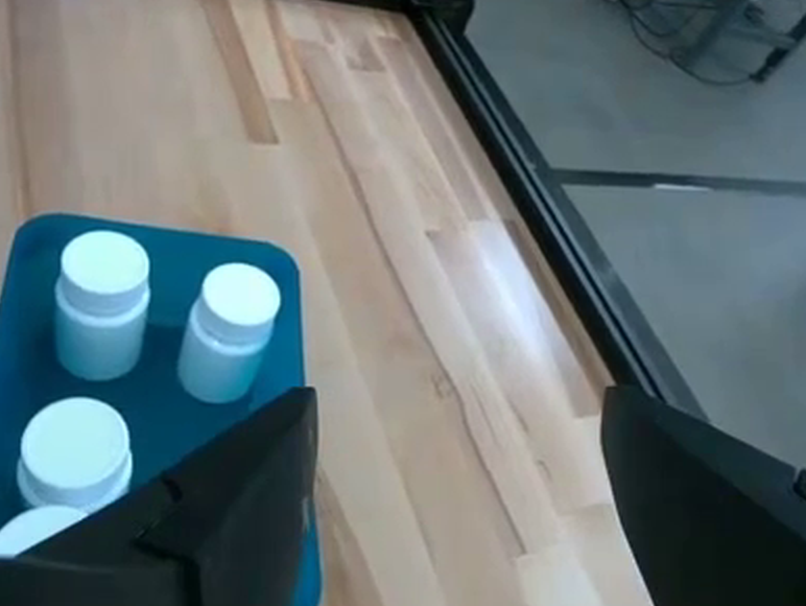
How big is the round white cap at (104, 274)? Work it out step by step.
Real size ≈ 3.8 cm
Opposite edges: (101, 315), (108, 229)
Size in pixels = √((108 - 101)² + (315 - 229)²) = 86 px
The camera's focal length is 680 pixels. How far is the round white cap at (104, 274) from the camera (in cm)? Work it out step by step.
Depth = focal length · real size / size in pixels = 680 · 3.8 / 86 = 30.0 cm
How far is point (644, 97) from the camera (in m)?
2.854
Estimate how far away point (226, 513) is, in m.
0.069
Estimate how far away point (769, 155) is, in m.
2.936
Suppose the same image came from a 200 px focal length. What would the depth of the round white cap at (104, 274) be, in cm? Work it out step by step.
Depth = focal length · real size / size in pixels = 200 · 3.8 / 86 = 8.8 cm
